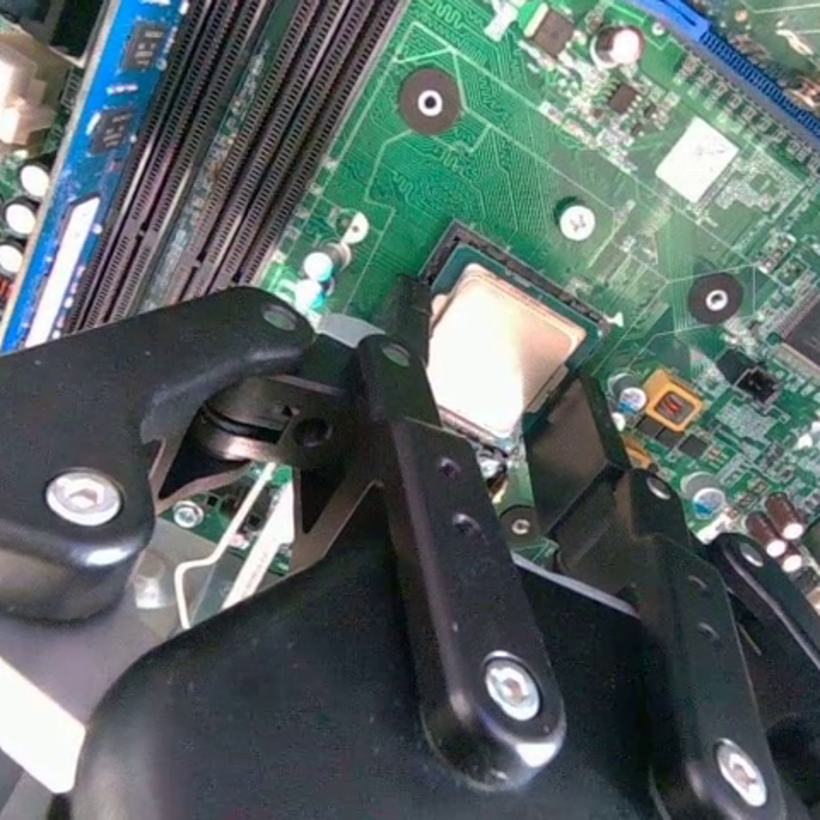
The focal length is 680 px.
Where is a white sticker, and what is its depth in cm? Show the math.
Pixel: (702, 154)
Endpoints: (675, 145), (718, 177)
Size in the image = √((718 − 675)² + (177 − 145)²) = 54 px
Real size ≈ 1.1 cm
Distance = focal length × real size ÷ size in the image = 680 × 1.1 ÷ 54 = 13.9 cm
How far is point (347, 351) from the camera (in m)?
0.119
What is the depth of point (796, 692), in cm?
10.3
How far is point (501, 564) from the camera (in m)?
0.079
